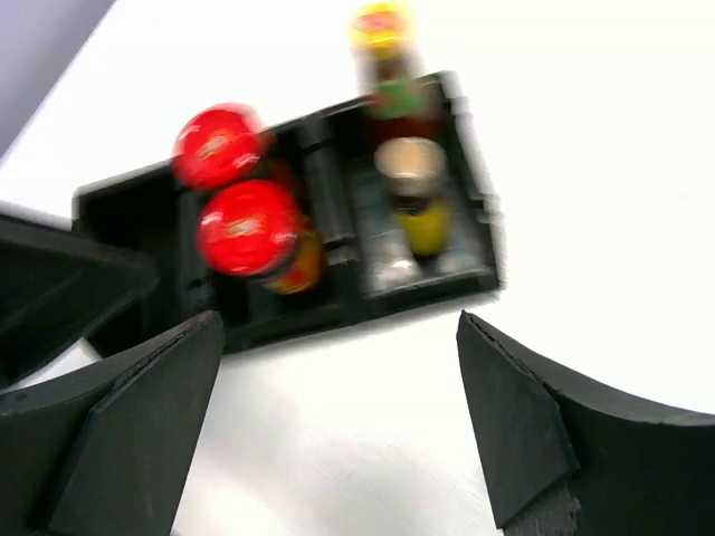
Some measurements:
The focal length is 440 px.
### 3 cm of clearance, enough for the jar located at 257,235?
no

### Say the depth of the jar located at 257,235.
roughly 28.2 cm

